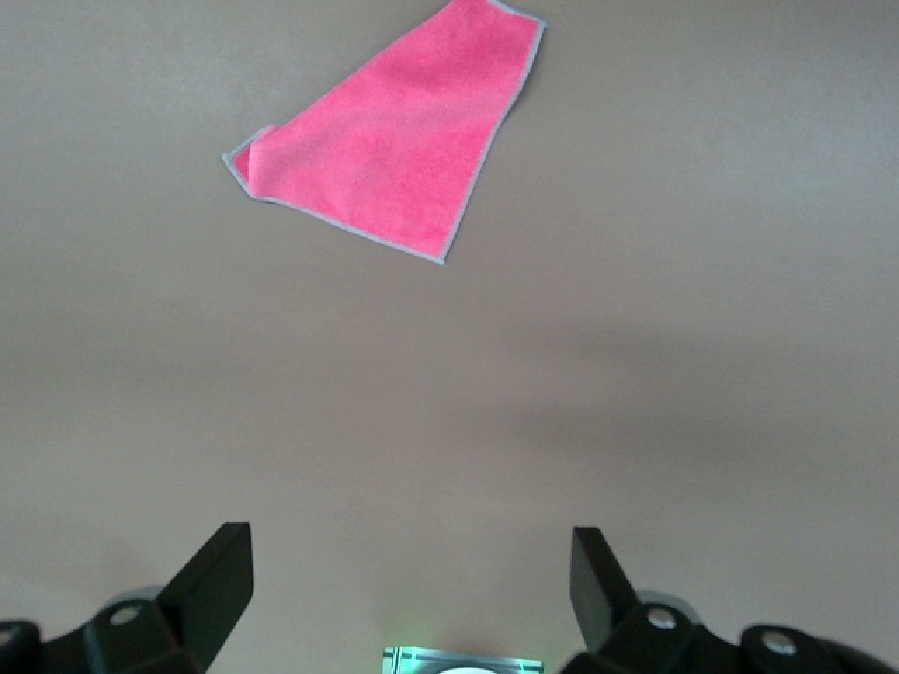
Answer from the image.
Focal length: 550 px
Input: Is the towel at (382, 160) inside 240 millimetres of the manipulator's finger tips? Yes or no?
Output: no
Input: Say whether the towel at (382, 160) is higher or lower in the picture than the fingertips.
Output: higher
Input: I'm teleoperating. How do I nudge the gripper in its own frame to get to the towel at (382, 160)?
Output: left 50 millimetres, up 183 millimetres and forward 354 millimetres
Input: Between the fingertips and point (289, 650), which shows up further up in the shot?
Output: the fingertips
